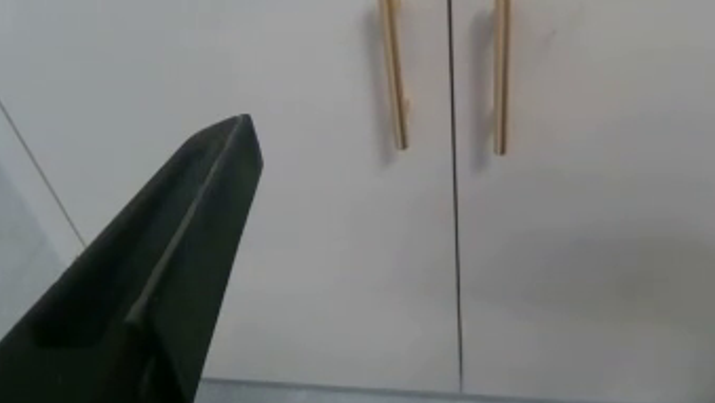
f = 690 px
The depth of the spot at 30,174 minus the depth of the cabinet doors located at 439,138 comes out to 0.13 metres.
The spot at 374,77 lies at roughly 0.54 metres from the camera.
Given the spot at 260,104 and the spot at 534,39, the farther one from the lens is the spot at 260,104.
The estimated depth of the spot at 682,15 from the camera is 0.45 metres.
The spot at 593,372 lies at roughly 0.83 metres from the camera.
